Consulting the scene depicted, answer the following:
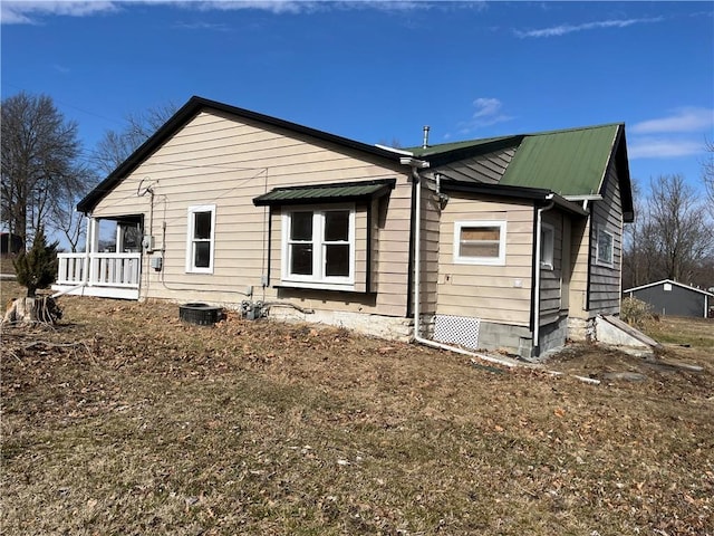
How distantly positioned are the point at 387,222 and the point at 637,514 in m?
6.19

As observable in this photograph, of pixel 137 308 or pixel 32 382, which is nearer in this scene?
pixel 32 382

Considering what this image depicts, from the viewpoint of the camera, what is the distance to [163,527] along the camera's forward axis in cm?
289

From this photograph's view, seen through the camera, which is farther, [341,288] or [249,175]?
[249,175]

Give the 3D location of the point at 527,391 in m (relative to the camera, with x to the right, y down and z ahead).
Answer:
(2.09, 1.52, 6.29)

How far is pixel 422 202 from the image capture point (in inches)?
349

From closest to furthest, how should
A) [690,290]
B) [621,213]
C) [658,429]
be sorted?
[658,429], [621,213], [690,290]

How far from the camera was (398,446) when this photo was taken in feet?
14.2

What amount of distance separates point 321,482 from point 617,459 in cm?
263

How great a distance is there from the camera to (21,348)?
6.14m

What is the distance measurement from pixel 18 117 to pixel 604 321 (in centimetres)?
3818

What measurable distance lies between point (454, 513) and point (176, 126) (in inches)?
461

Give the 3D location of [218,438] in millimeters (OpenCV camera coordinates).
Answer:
(-1141, 1397, 4195)

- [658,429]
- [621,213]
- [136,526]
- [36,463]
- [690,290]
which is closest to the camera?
[136,526]

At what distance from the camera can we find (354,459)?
3980mm

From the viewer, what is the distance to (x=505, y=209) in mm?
8727

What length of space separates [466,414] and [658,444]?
177 centimetres

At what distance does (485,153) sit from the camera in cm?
1131

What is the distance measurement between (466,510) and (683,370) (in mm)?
7331

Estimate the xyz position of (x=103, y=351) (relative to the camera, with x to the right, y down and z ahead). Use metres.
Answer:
(-3.30, 1.08, 6.64)

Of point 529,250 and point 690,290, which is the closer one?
point 529,250

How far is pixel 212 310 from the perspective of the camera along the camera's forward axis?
945cm

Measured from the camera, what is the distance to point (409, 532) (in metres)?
3.02
